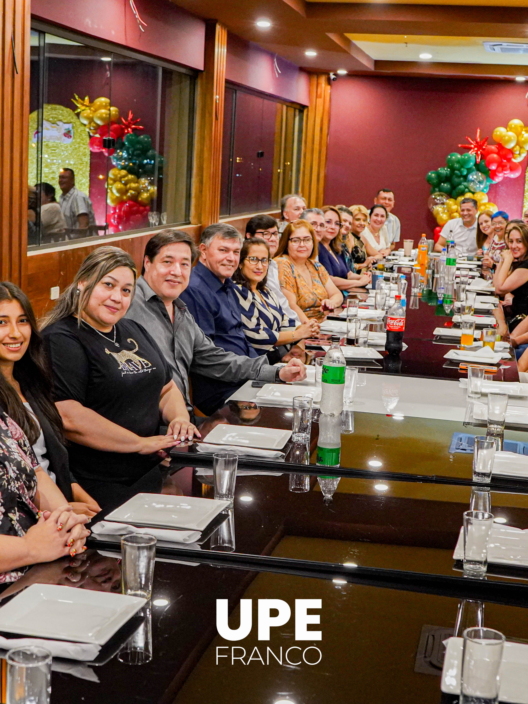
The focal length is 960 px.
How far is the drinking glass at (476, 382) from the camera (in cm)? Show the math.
Endpoints: (477, 366), (474, 398)
Physical size ≈ 11.4 cm
Size in pixels = √((477 - 474)² + (398 - 366)²) = 32 px
Distance from the camera = focal length · physical size / size in pixels = 960 · 11.4 / 32 = 342.0 cm
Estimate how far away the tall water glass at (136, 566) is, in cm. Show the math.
Endpoints: (139, 533), (134, 595)
Physical size ≈ 10.6 cm
Size in pixels = √((139 - 134)² + (595 - 533)²) = 62 px
Distance from the camera = focal length · physical size / size in pixels = 960 · 10.6 / 62 = 164.1 cm
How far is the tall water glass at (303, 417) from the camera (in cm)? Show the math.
Endpoints: (303, 395), (300, 443)
Physical size ≈ 13.8 cm
Size in pixels = √((303 - 300)² + (443 - 395)²) = 48 px
Distance from the camera = focal length · physical size / size in pixels = 960 · 13.8 / 48 = 276.0 cm
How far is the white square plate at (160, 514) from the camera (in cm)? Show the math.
Endpoints: (105, 519), (231, 502)
Physical size ≈ 27.4 cm
Size in pixels = √((231 - 105)² + (519 - 502)²) = 127 px
Distance from the camera = focal length · physical size / size in pixels = 960 · 27.4 / 127 = 207.1 cm
